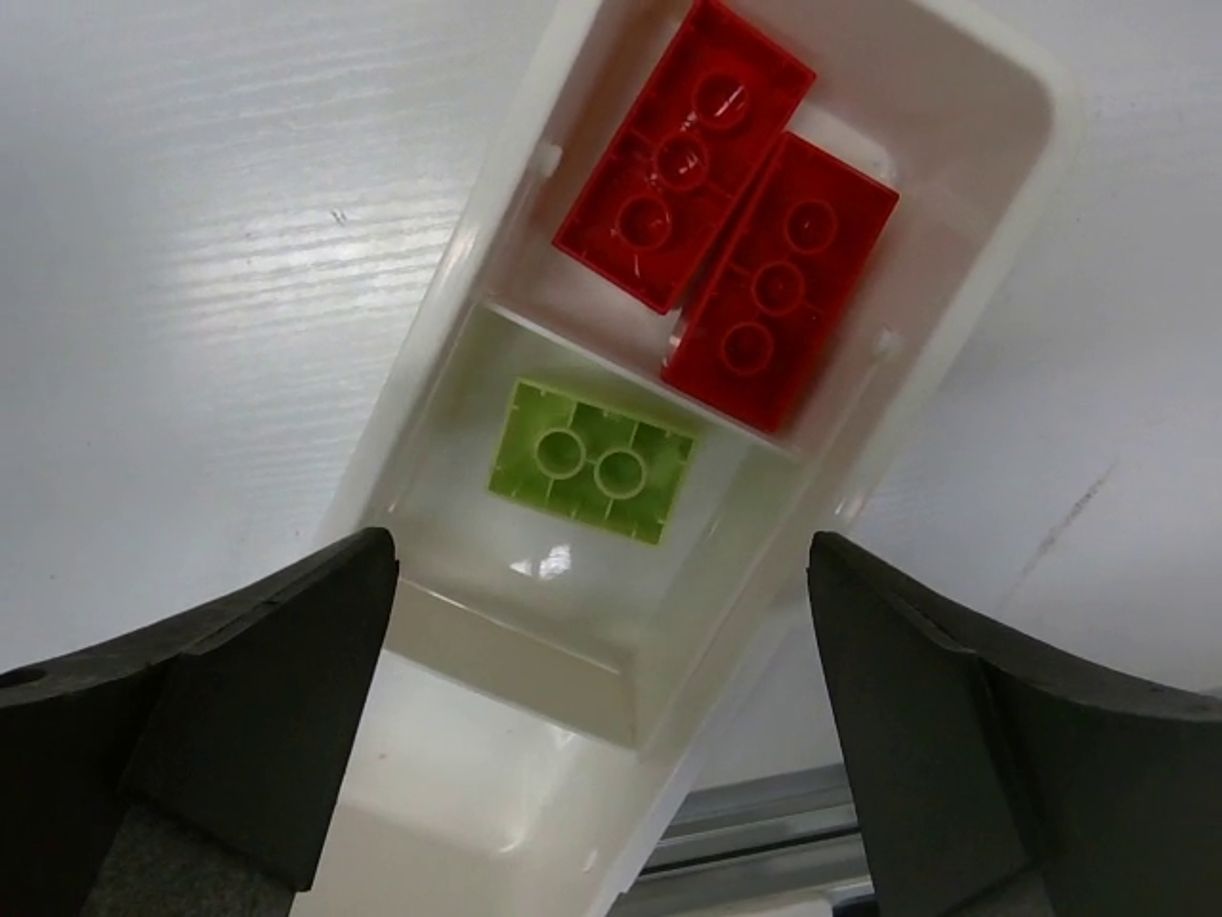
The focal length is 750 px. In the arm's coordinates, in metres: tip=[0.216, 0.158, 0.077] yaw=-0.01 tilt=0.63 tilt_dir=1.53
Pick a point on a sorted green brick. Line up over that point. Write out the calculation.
Sorted green brick: pixel (594, 461)
Spot straight below the gripper: (602, 485)
Error right in the image ≈ -0.002 m
Error up in the image ≈ 0.007 m
Image right, in the arm's axes = (cos(yaw), sin(yaw)) = (cos(-0.01), sin(-0.01)) = (1.000, -0.010)
Image up, in the arm's axes = (-sin(yaw), cos(yaw)) = (0.010, 1.000)
Move = error right × image right + error up × image up = -0.002 × (1.000, -0.010) + 0.007 × (0.010, 1.000) = (-0.002, 0.007) m
Goal = tip + move = (0.216, 0.158) + (-0.002, 0.007) = (0.214, 0.165) m
Length of the move = √((-0.002)² + 0.007²) = 0.007 m
Lined up already (within 0.02 m)? 0.007 < 0.02, so yes
